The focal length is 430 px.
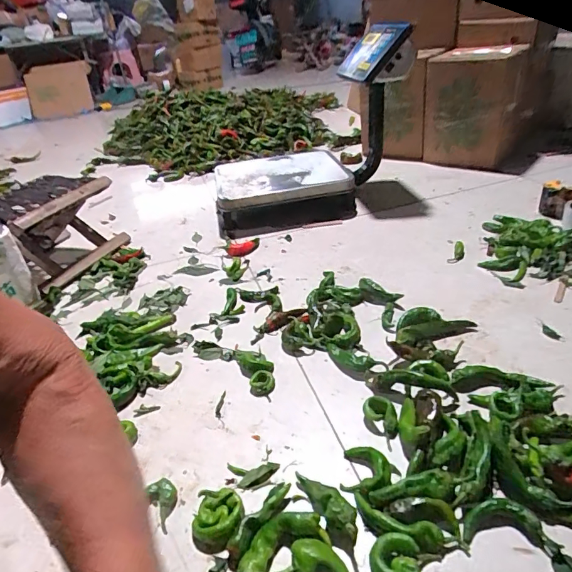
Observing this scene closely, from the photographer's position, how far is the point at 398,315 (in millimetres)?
730

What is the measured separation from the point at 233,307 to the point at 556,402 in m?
0.515

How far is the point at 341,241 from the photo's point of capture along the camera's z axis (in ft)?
3.187

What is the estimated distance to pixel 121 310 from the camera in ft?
2.764

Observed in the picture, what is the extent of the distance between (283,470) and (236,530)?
0.090m

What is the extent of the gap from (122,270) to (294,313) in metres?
0.452

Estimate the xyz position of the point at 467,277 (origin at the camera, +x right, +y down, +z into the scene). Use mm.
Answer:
(327, -15, 788)

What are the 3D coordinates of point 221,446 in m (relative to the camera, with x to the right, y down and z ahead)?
(-0.082, 0.201, 0.546)

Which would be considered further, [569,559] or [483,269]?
[483,269]

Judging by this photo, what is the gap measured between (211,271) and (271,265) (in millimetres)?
132

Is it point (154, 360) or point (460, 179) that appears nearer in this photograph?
point (154, 360)

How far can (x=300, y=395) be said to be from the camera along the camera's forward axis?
0.609m

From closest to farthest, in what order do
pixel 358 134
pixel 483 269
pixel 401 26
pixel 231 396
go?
1. pixel 231 396
2. pixel 483 269
3. pixel 401 26
4. pixel 358 134

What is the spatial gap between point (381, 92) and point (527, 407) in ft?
3.635

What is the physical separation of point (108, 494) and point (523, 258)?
800 millimetres

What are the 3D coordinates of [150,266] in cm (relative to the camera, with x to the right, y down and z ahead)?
(-30.7, -4.4, 98.3)

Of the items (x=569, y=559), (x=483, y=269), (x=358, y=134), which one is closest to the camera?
(x=569, y=559)

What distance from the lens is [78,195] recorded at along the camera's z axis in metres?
0.978

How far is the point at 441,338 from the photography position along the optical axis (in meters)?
0.650

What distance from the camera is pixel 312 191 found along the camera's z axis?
1.052 metres

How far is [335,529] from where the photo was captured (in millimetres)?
429

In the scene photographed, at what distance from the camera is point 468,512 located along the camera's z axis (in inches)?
17.10

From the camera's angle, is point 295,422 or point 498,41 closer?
point 295,422
